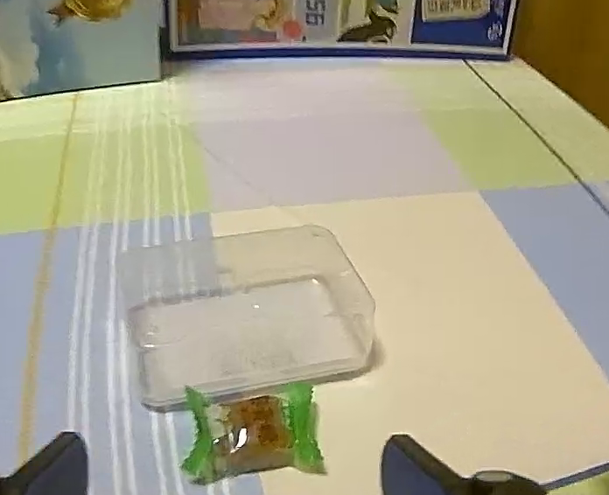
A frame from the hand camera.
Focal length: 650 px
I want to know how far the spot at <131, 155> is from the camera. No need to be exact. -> Somewhere near 14 in.
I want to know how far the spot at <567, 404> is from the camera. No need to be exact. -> Somewhere near 9 in.
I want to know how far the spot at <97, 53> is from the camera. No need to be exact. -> Somewhere near 16 in.
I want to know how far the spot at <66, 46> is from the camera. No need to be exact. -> Somewhere near 15 in.
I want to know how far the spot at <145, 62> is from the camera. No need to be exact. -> Somewhere near 16 in.
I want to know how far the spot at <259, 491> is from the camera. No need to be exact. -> Somewhere near 8 in.
